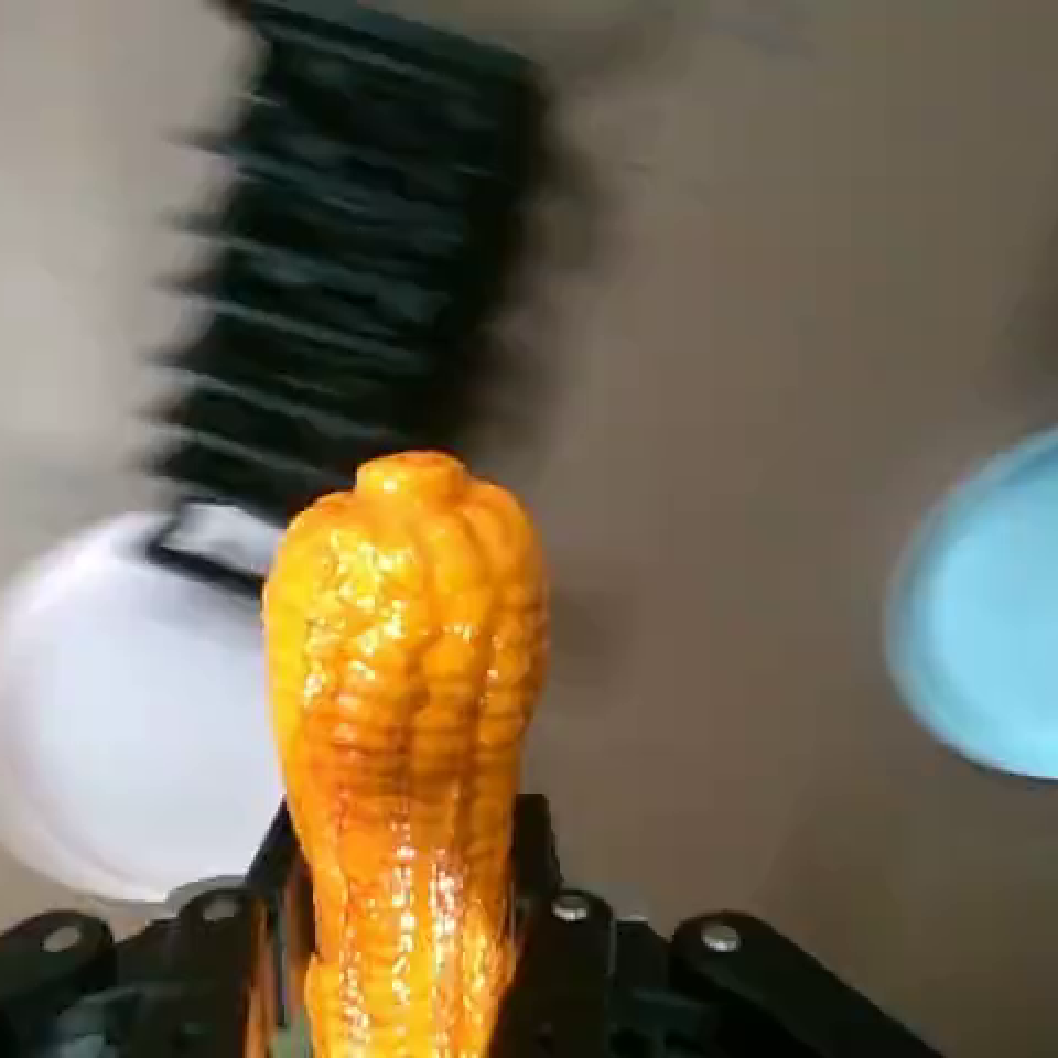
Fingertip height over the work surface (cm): 26.1
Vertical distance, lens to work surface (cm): 38.1
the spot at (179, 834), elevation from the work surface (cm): 14.2
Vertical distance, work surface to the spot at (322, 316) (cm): 3.7
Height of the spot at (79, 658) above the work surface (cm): 8.3
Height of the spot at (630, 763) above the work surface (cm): 0.0
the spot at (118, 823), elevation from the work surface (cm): 14.4
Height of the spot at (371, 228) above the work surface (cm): 3.5
